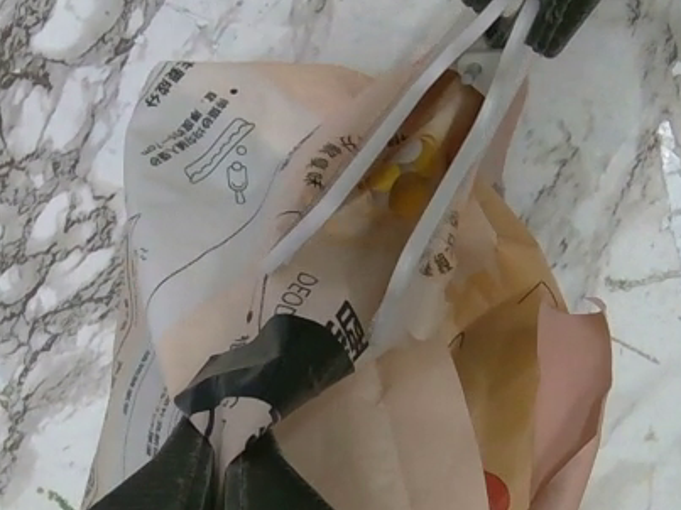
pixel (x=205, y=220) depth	162 mm
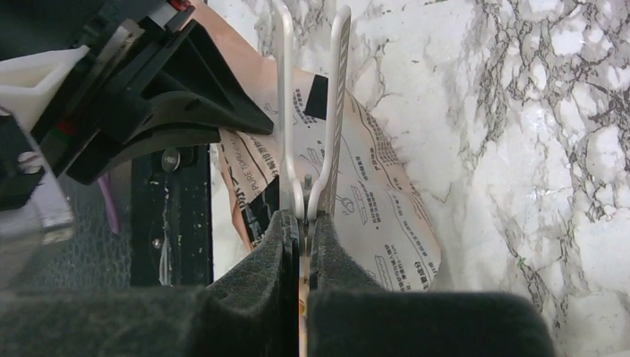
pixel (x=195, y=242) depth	441 mm
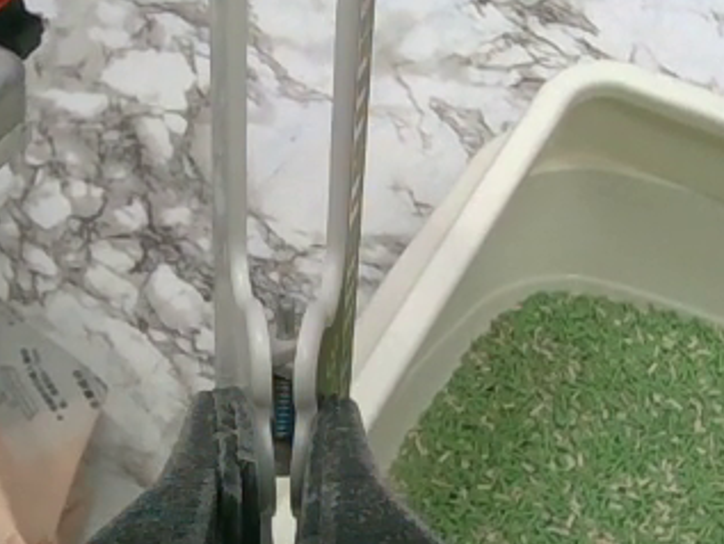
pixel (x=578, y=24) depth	553 mm
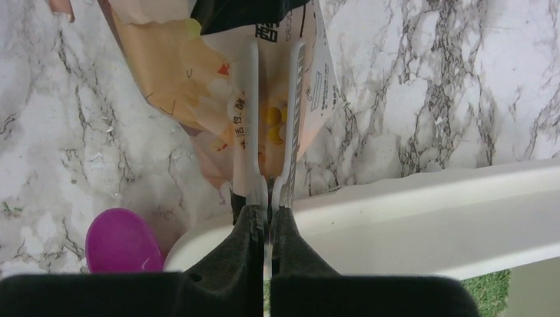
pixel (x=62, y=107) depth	264 mm
